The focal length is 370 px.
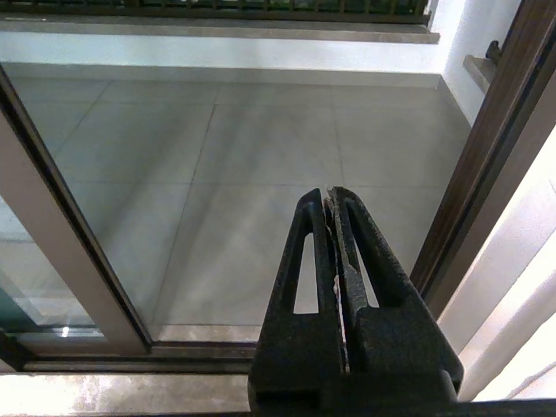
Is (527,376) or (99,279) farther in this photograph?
(99,279)

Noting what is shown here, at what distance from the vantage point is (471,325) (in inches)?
23.35

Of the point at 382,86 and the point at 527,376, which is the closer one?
the point at 527,376

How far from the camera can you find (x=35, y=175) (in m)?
0.569

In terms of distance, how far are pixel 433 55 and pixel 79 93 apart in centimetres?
181.7

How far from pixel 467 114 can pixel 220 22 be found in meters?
1.306

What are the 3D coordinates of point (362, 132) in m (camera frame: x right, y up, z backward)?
(0.395, 0.348, -1.710)

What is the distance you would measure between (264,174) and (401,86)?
1.005 meters

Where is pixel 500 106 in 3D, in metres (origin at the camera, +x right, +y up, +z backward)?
(0.286, 0.132, -0.462)

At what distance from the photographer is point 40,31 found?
1888 mm

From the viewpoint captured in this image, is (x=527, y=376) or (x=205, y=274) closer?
(x=527, y=376)

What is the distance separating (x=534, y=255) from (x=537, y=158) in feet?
0.394

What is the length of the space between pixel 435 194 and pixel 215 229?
0.850 meters

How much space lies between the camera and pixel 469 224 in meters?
0.545

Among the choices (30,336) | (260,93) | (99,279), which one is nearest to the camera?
(99,279)

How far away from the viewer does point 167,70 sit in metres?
2.030

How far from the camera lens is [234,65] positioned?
2.005 meters

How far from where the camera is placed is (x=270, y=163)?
155.1cm

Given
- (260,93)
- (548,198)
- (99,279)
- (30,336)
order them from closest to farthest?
(548,198) → (99,279) → (30,336) → (260,93)

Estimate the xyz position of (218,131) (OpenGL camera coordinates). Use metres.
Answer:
(-0.265, 0.341, -1.689)

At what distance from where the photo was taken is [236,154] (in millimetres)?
1579

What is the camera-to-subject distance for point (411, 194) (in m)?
1.430

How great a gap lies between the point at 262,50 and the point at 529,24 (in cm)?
170.6
